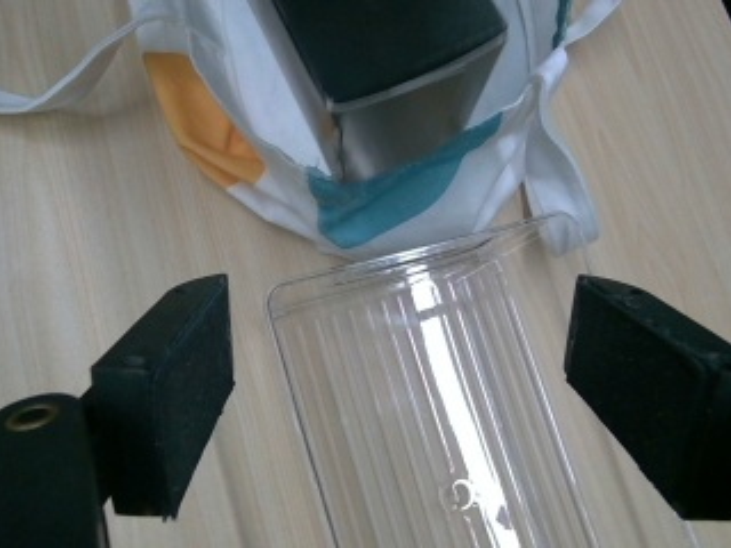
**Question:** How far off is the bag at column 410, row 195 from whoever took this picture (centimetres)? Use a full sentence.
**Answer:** The depth at the bag at column 410, row 195 is 24.8 cm.

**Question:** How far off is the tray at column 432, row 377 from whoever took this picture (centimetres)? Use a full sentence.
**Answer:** The depth at the tray at column 432, row 377 is 29.0 cm.

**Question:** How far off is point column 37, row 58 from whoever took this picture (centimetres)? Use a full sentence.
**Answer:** The depth at point column 37, row 58 is 27.7 cm.

